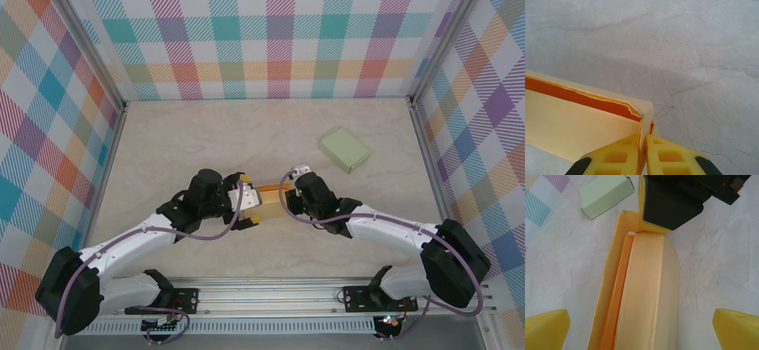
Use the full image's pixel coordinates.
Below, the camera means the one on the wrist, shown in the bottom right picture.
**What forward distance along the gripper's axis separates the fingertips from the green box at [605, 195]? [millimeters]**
approx. 341 mm

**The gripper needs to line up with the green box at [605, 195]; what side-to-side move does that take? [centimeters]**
8.8 cm to the left

